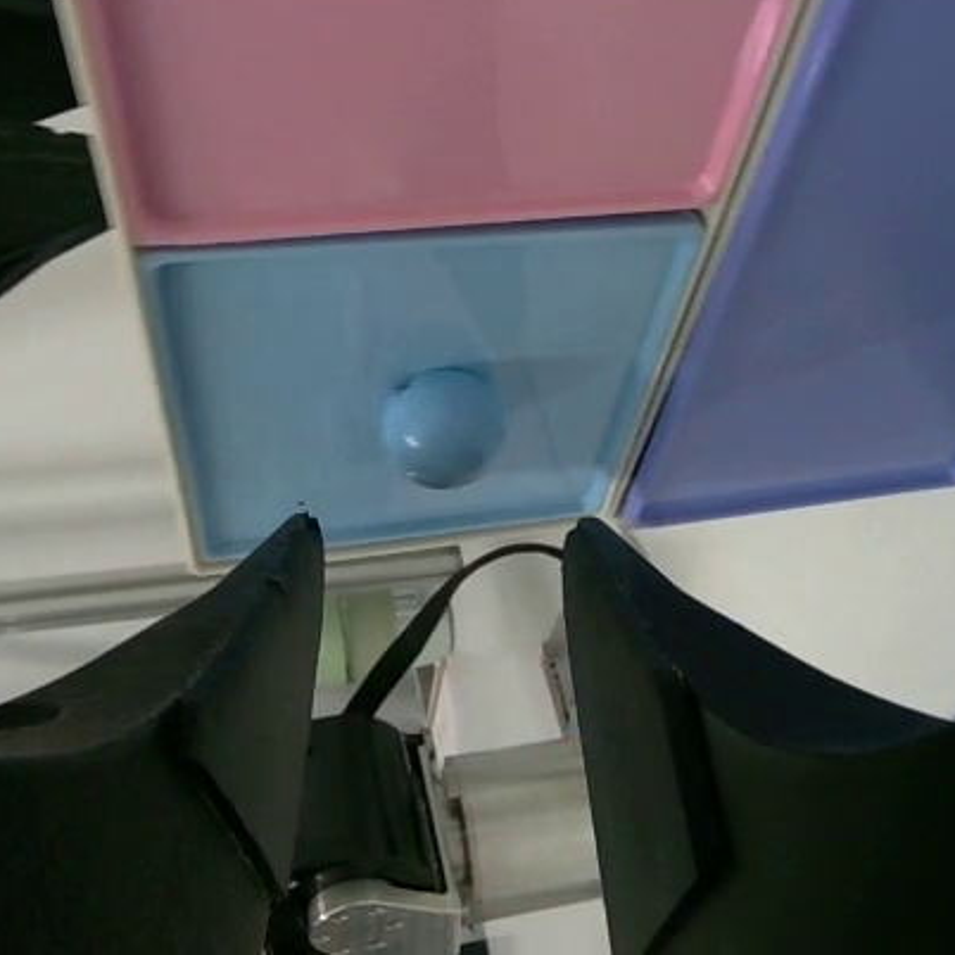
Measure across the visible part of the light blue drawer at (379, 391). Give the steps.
Actual span ≈ 7.5 cm
Edge pixels: (169, 406), (657, 372)
Span in pixels = √((657 - 169)² + (406 - 372)²) = 489 px
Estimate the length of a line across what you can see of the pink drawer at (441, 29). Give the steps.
Actual span ≈ 7.5 cm
Edge pixels: (77, 29), (785, 29)
Span in pixels = 785 - 77 = 708 px
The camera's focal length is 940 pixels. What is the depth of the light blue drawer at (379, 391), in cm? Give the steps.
Distance = focal length · actual span / span in pixels = 940 · 7.5 / 489 = 14.4 cm
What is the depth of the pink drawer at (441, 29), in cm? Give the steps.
Distance = focal length · actual span / span in pixels = 940 · 7.5 / 708 = 10.0 cm
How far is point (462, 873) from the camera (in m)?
0.368
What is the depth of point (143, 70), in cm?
9.5
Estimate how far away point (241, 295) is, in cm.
12.1
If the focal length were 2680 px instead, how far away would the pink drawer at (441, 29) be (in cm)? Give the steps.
Distance = focal length · actual span / span in pixels = 2680 · 7.5 / 708 = 28.4 cm
